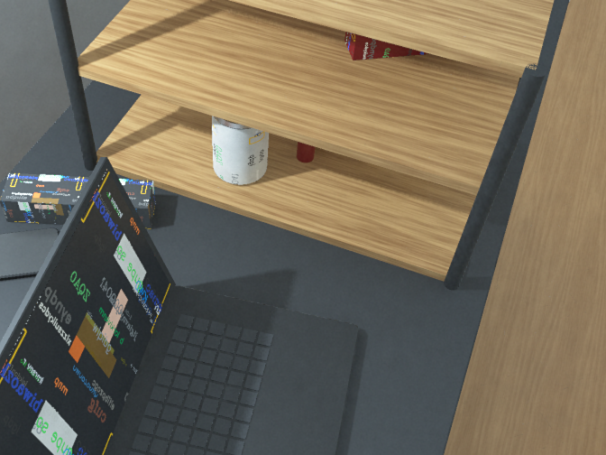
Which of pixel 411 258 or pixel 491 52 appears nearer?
pixel 491 52

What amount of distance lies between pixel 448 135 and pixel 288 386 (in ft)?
1.099

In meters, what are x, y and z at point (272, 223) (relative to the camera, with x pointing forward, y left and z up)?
(0.969, 0.040, 0.005)

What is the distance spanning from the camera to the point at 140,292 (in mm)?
804

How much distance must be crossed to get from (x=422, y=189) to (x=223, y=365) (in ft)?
1.241

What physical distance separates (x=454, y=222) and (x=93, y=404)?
1.692 ft

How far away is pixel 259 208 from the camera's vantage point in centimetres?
97.3

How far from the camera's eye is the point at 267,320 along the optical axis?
0.864 metres

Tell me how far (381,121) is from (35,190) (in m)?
0.441

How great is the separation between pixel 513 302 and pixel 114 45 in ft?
3.956

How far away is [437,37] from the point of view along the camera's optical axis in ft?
2.286

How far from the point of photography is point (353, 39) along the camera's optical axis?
2.978ft

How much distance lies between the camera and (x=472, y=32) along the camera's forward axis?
0.706m

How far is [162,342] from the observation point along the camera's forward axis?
834mm

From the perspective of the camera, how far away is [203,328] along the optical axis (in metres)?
0.849

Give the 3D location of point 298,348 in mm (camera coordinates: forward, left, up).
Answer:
(844, 6, -137)

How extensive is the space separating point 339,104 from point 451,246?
0.239 m

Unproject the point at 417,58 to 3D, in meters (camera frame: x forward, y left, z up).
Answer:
(0.937, -0.143, 0.212)

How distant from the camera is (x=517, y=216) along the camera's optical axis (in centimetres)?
195.7
